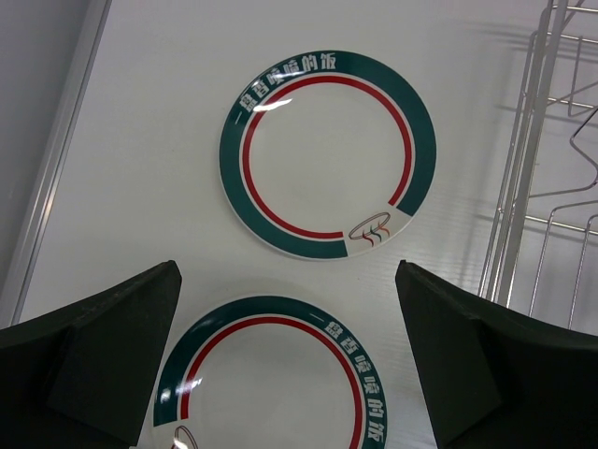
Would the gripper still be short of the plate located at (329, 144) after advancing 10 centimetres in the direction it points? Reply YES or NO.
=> YES.
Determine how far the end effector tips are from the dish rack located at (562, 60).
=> 36.4 centimetres in a straight line.
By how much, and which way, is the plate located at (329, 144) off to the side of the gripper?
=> 3.4 centimetres right, approximately.
